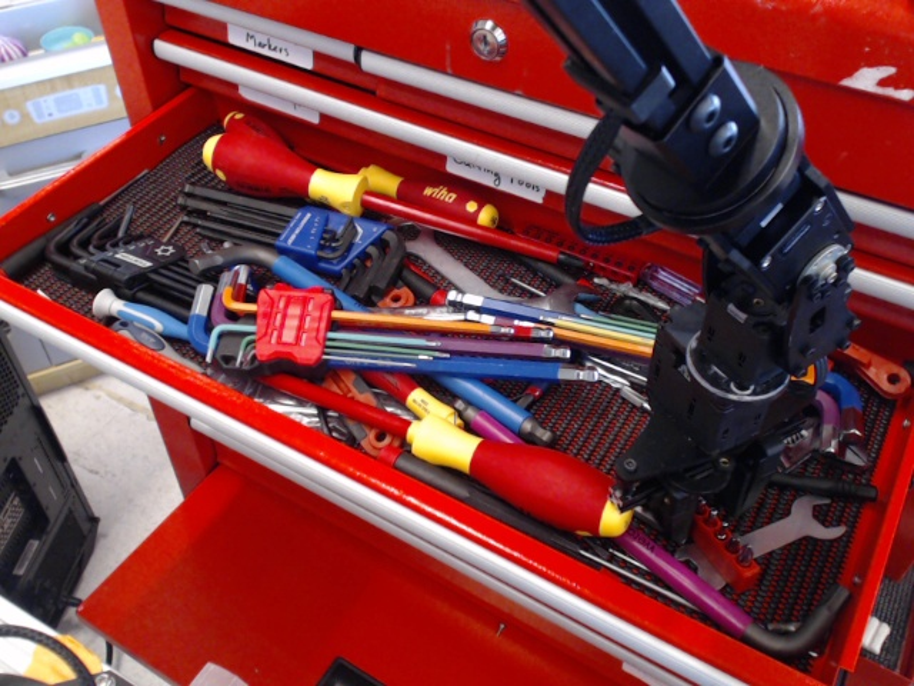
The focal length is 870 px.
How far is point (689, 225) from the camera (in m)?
0.229
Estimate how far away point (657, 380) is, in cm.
37.9
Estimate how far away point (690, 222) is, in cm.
22.9
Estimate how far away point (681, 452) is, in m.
0.366
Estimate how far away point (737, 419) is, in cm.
34.9
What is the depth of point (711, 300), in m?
0.322
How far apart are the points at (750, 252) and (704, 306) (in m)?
0.101
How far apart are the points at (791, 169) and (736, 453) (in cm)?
17.7
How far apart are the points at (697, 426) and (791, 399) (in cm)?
5.3
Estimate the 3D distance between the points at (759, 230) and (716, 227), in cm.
3.7
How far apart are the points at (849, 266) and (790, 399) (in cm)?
11.4
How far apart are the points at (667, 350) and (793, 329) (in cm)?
7.4
